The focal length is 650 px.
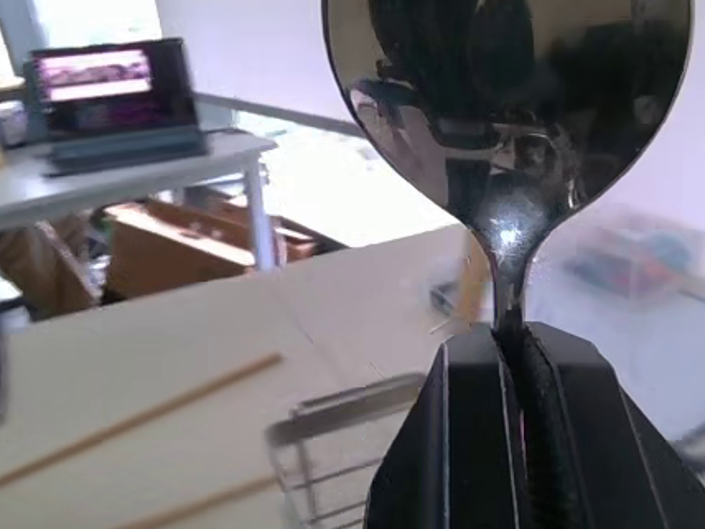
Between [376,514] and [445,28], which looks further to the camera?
[445,28]

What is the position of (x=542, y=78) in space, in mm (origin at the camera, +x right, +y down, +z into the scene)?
(29, -28, 97)

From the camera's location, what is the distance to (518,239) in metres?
0.101

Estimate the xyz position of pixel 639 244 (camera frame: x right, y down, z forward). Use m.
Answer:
(0.311, -0.022, 0.681)

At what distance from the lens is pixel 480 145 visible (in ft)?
0.334

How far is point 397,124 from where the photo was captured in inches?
4.21

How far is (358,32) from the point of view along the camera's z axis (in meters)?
0.106

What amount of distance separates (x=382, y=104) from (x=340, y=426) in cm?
16.3

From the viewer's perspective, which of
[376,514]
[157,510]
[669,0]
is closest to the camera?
[376,514]

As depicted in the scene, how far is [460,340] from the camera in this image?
0.092 metres

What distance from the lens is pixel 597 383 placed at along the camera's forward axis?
0.073 meters

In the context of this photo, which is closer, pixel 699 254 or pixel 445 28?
pixel 445 28

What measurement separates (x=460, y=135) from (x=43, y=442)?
481 millimetres

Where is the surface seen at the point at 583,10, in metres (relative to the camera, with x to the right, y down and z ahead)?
(0.033, -0.037, 0.093)

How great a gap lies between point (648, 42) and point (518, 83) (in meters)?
0.019

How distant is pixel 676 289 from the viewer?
602mm

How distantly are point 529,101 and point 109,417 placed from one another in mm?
483

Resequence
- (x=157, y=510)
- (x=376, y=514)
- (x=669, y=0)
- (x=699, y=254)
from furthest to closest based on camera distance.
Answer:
1. (x=699, y=254)
2. (x=157, y=510)
3. (x=669, y=0)
4. (x=376, y=514)

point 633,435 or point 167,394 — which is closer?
point 633,435

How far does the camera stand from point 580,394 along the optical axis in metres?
0.070

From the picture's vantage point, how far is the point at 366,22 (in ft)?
0.345
